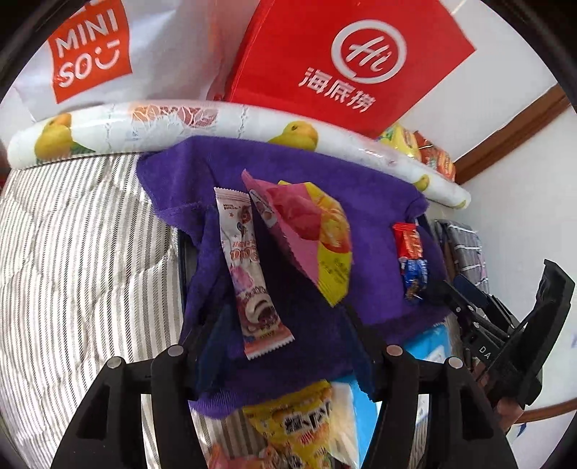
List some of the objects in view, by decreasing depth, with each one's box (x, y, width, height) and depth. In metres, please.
1. yellow snack bag: [376, 123, 46, 39]; 0.320 m
2. gray plaid cloth: [434, 220, 55, 74]; 0.319 m
3. red blue candy wrapper: [392, 223, 36, 79]; 0.243 m
4. blue white package: [336, 324, 115, 142]; 0.167 m
5. pink snack bar wrapper: [214, 188, 80, 172]; 0.151 m
6. pink yellow snack bag: [242, 170, 110, 136]; 0.146 m
7. purple towel: [137, 137, 312, 281]; 0.146 m
8. yellow snack bag: [243, 380, 89, 89]; 0.119 m

